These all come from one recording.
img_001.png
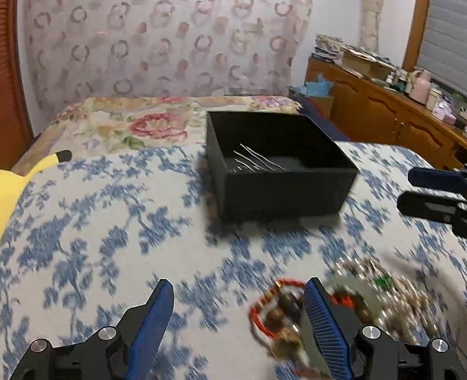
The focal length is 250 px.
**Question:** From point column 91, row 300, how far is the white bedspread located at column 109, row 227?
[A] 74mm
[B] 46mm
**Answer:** [A] 74mm

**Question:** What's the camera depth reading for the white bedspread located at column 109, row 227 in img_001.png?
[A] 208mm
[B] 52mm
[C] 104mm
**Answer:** [A] 208mm

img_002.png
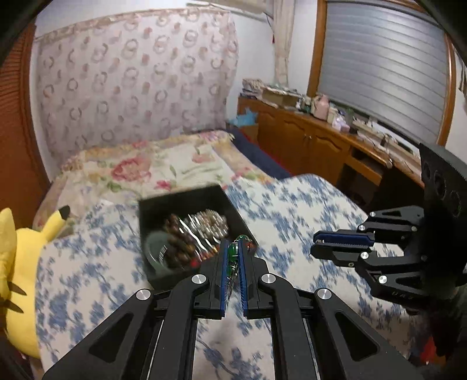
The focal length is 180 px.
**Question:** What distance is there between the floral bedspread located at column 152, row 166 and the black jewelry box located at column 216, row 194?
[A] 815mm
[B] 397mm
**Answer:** [A] 815mm

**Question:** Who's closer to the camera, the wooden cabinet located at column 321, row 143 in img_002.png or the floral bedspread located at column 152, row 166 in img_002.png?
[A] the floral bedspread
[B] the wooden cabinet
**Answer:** [A] the floral bedspread

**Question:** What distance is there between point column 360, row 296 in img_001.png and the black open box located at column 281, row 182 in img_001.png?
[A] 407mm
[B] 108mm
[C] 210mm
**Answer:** [B] 108mm

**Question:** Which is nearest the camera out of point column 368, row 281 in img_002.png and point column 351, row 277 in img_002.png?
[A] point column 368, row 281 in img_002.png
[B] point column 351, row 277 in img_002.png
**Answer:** [A] point column 368, row 281 in img_002.png

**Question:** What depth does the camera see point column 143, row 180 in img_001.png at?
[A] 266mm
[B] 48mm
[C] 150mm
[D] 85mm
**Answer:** [A] 266mm

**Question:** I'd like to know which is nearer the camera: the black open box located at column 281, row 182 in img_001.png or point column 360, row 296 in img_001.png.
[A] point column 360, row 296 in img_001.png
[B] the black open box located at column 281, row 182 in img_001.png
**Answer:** [A] point column 360, row 296 in img_001.png

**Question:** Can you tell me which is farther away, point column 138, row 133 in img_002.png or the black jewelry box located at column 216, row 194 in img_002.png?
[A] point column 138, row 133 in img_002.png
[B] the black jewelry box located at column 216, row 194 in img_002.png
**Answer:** [A] point column 138, row 133 in img_002.png

